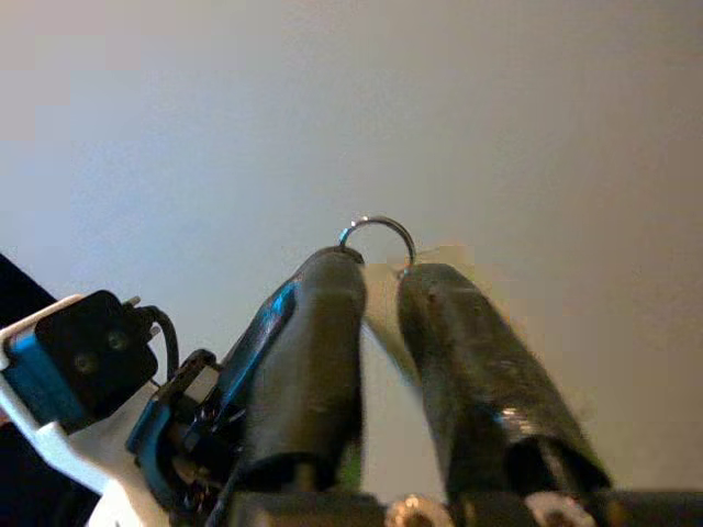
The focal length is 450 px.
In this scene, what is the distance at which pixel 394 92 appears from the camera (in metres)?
0.528

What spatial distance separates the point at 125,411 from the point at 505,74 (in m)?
0.562

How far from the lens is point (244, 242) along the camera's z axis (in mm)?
489

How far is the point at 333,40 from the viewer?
1.684ft

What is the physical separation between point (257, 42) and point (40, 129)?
244 millimetres

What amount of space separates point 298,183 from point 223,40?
17.5cm

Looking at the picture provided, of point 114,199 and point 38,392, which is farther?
point 114,199

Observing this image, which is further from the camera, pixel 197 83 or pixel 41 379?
pixel 197 83

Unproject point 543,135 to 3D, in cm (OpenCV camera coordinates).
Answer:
(24.6, -15.5, 56.6)

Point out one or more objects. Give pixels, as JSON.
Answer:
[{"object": "key ring", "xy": [376, 220]}]

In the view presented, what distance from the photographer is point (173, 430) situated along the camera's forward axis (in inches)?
6.02

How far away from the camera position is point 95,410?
0.524 feet

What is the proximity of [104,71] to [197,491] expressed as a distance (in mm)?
468

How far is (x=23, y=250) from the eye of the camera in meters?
0.454

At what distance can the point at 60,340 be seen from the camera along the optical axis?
163mm

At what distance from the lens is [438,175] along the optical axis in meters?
0.533

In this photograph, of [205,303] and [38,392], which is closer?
[38,392]

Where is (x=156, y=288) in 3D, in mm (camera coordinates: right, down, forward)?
(-205, 33, 471)
